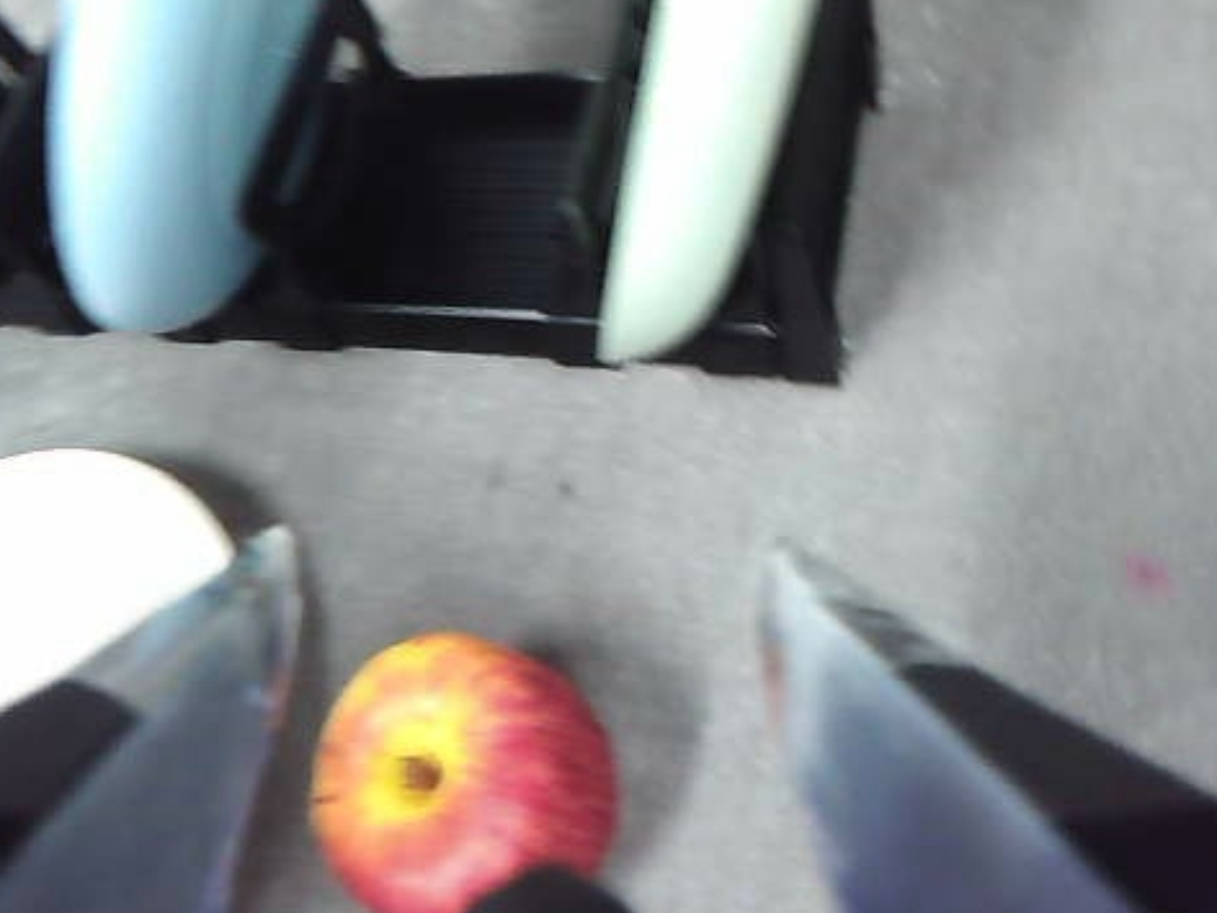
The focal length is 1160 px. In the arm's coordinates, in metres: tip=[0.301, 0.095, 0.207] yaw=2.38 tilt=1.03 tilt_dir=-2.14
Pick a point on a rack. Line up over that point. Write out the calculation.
Rack: at (460, 212)
Spot straight below the gripper: (760, 911)
Offset right in the image ≈ -0.080 m
Offset up in the image ≈ 0.235 m
Image right, in the arm's axes = (cos(yaw), sin(yaw)) = (cos(2.38), sin(2.38)) = (-0.724, 0.690)
Image up, in the arm's axes = (-sin(yaw), cos(yaw)) = (-0.690, -0.724)
Move = offset right × image right + offset up × image up = -0.080 × (-0.724, 0.690) + 0.235 × (-0.690, -0.724) = (-0.104, -0.225) m
Target = tip + move = (0.301, 0.095) + (-0.104, -0.225) = (0.197, -0.130) m
Length of the move = √((-0.104)² + (-0.225)²) = 0.248 m
Lined up already (within 0.02 m)? 0.248 ≥ 0.02, so no
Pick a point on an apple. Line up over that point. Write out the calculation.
Apple: at (460, 775)
Spot straight below the gripper: (760, 911)
Offset right in the image ≈ -0.056 m
Offset up in the image ≈ 0.018 m
Image right, in the arm's axes = (cos(yaw), sin(yaw)) = (cos(2.38), sin(2.38)) = (-0.724, 0.690)
Image up, in the arm's axes = (-sin(yaw), cos(yaw)) = (-0.690, -0.724)
Move = offset right × image right + offset up × image up = -0.056 × (-0.724, 0.690) + 0.018 × (-0.690, -0.724) = (0.028, -0.052) m
Target = tip + move = (0.301, 0.095) + (0.028, -0.052) = (0.329, 0.043) m
Length of the move = √(0.028² + (-0.052)²) = 0.059 m
Lined up already (within 0.02 m)? 0.059 ≥ 0.02, so no
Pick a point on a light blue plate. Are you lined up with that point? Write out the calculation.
Light blue plate: at (189, 32)
Spot straight below the gripper: (760, 911)
Offset right in the image ≈ -0.100 m
Offset up in the image ≈ 0.176 m
Image right, in the arm's axes = (cos(yaw), sin(yaw)) = (cos(2.38), sin(2.38)) = (-0.724, 0.690)
Image up, in the arm's axes = (-sin(yaw), cos(yaw)) = (-0.690, -0.724)
Move = offset right × image right + offset up × image up = -0.100 × (-0.724, 0.690) + 0.176 × (-0.690, -0.724) = (-0.049, -0.196) m
Target = tip + move = (0.301, 0.095) + (-0.049, -0.196) = (0.252, -0.101) m
Length of the move = √((-0.049)² + (-0.196)²) = 0.202 m
Lined up (within 0.02 m)? 0.202 ≥ 0.02, so no
